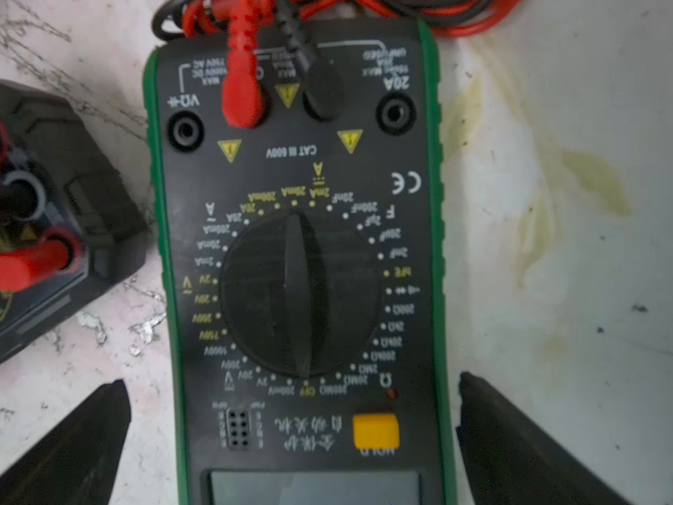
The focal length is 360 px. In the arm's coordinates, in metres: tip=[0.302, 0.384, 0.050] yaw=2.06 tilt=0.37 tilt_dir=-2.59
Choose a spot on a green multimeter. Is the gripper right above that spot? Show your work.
Green multimeter: pixel (300, 221)
Where the gripper would land: (289, 391)
Offset right in the picture ≈ 0.002 m
Offset up in the picture ≈ 0.045 m
Picture right, in the arm's axes = (cos(yaw), sin(yaw)) = (cos(2.06), sin(2.06)) = (-0.470, 0.883)
Picture up, in the arm's axes = (-sin(yaw), cos(yaw)) = (-0.883, -0.470)
Move = offset right × picture right + offset up × picture up = 0.002 × (-0.470, 0.883) + 0.045 × (-0.883, -0.470) = (-0.041, -0.019) m
Target = tip + move = (0.302, 0.384) + (-0.041, -0.019) = (0.261, 0.365) m
Length of the move = √((-0.041)² + (-0.019)²) = 0.045 m
Lined up (within 0.02 m)? 0.045 ≥ 0.02, so no
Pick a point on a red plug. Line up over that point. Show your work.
Red plug: pixel (240, 89)
Where the gripper would land: (289, 391)
Offset right in the picture ≈ -0.012 m
Offset up in the picture ≈ 0.075 m
Picture right, in the arm's axes = (cos(yaw), sin(yaw)) = (cos(2.06), sin(2.06)) = (-0.470, 0.883)
Picture up, in the arm's axes = (-sin(yaw), cos(yaw)) = (-0.883, -0.470)
Move = offset right × picture right + offset up × picture up = -0.012 × (-0.470, 0.883) + 0.075 × (-0.883, -0.470) = (-0.061, -0.046) m
Target = tip + move = (0.302, 0.384) + (-0.061, -0.046) = (0.241, 0.338) m
Length of the move = √((-0.061)² + (-0.046)²) = 0.076 m
Lined up before the move (within 0.02 m)? 0.076 ≥ 0.02, so no
